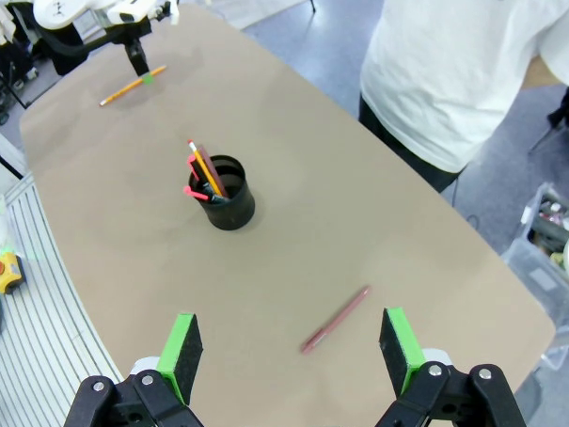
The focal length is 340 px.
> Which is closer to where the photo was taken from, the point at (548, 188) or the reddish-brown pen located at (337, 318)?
the reddish-brown pen located at (337, 318)
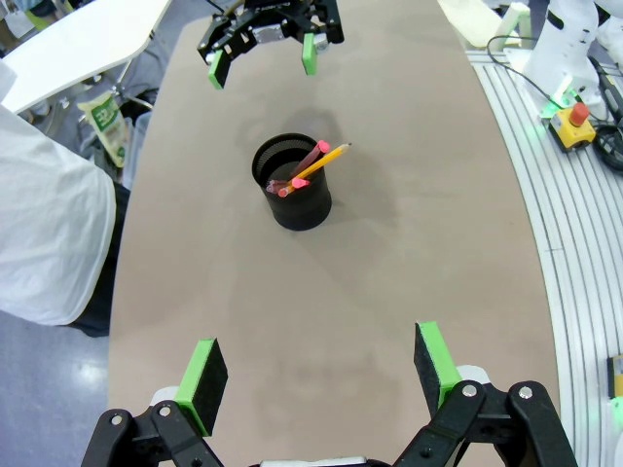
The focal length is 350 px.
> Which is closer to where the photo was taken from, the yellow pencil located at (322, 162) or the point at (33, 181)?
the yellow pencil located at (322, 162)
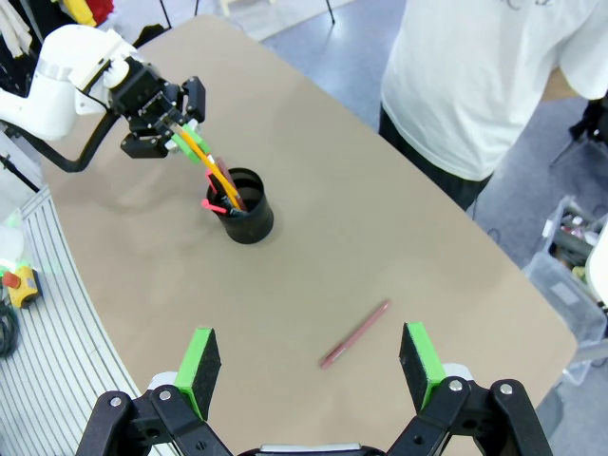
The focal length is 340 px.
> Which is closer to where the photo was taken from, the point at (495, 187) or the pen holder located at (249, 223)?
the pen holder located at (249, 223)
